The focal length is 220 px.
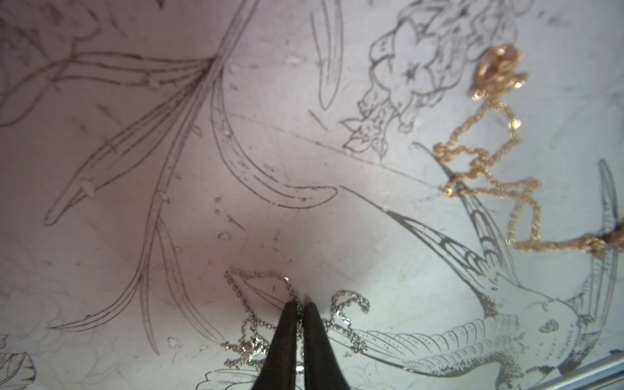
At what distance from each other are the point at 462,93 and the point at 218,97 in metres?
0.070

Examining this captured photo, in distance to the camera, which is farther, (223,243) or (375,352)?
(375,352)

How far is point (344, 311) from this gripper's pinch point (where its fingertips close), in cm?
1.9

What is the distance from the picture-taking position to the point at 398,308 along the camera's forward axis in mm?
96

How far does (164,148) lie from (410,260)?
0.310 ft

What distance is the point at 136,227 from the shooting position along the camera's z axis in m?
0.077

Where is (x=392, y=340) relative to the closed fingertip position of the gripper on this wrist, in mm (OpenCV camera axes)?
(43, 17, 9)

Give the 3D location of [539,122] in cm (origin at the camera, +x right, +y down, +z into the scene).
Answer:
(7.2, -1.9, 6.6)

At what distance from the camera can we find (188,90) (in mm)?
61

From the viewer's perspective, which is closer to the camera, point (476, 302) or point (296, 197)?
point (296, 197)

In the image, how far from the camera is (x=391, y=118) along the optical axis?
2.55 inches

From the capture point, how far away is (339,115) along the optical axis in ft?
0.210

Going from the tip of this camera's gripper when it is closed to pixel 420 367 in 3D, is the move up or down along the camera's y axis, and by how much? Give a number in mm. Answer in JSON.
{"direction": "down", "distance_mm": 35}

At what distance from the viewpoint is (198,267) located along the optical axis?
85 mm

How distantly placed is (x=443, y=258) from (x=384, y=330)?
4.2 centimetres

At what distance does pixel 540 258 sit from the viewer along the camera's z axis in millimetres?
86

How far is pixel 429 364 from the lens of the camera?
0.369ft

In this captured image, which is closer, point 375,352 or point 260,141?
point 260,141

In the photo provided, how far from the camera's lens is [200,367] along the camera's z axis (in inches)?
4.33

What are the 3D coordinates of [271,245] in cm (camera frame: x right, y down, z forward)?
(-1.1, 1.9, 8.2)

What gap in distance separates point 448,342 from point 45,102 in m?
0.176

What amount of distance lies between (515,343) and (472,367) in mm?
24

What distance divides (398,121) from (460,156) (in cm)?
2.4

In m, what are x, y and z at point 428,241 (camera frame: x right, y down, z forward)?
(0.048, 0.018, 0.082)

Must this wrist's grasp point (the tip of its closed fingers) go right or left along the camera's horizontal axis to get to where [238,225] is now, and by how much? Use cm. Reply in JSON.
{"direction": "left", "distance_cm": 2.3}
